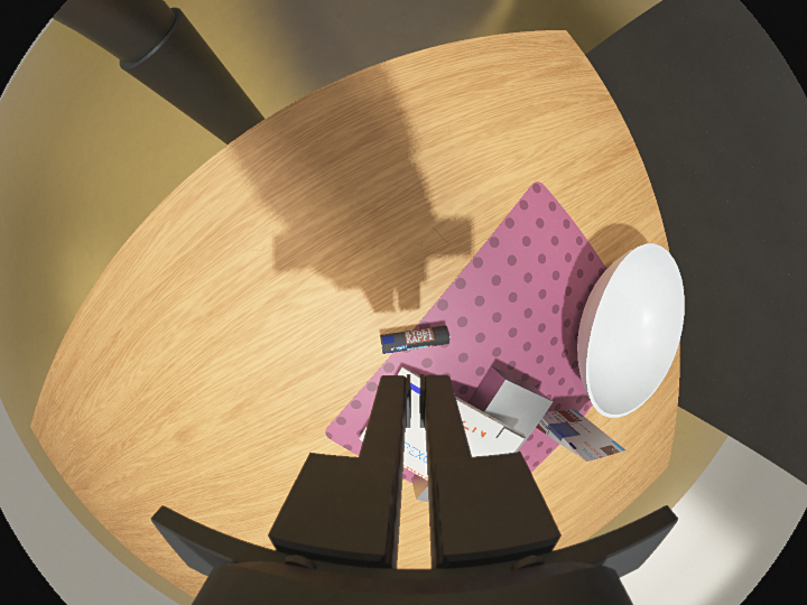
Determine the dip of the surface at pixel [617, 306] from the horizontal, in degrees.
0
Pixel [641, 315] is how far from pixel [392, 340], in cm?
27.3
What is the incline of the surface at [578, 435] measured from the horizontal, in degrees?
90
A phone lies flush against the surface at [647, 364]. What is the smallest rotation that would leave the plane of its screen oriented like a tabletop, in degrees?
56
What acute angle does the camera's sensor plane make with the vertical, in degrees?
78
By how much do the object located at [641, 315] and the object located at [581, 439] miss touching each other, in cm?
1.7
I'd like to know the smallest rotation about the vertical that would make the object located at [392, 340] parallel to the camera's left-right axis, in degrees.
7
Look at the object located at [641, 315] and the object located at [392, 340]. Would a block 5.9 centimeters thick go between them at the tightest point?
yep
